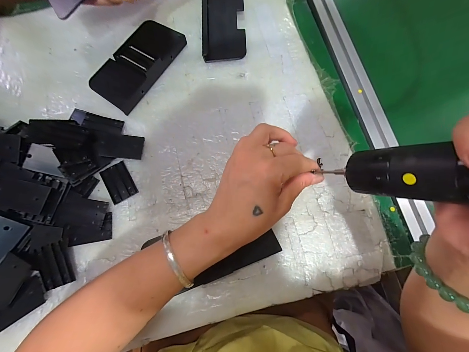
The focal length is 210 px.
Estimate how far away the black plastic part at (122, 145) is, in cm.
30.5
